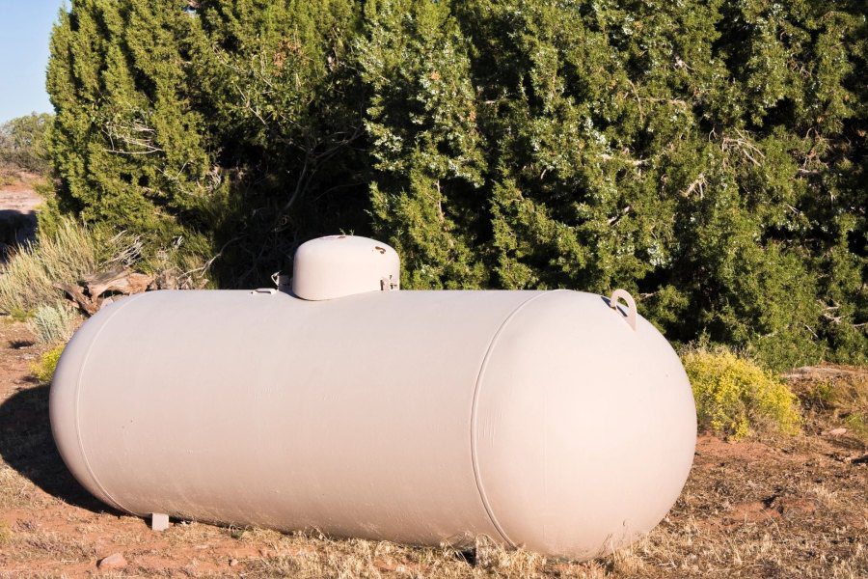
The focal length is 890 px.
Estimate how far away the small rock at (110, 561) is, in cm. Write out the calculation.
Endpoints: (97, 564), (127, 561)
Real span ≈ 18.1 cm
Span in pixels = sqrt((127 - 97)^2 + (564 - 561)^2) = 30 px
Depth = focal length * real span / span in pixels = 890 * 18.1 / 30 = 537.0 cm
